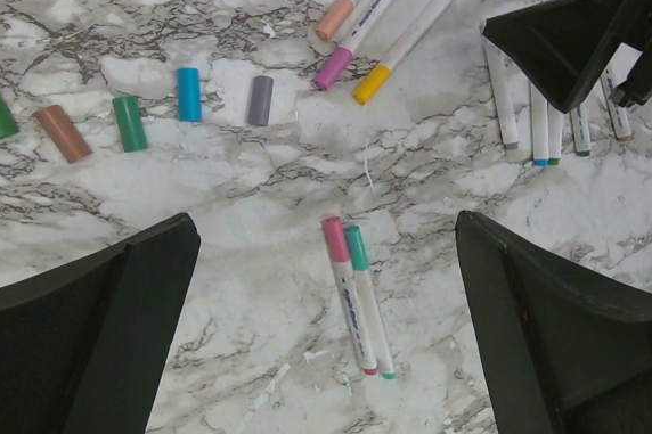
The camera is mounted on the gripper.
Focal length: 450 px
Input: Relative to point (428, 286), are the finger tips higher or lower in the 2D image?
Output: higher
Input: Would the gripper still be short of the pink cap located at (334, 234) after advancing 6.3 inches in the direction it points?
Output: no
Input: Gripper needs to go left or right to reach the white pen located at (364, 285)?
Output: right
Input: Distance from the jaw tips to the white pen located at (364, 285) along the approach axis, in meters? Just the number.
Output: 0.060
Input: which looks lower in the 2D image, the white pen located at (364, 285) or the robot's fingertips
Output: the white pen located at (364, 285)
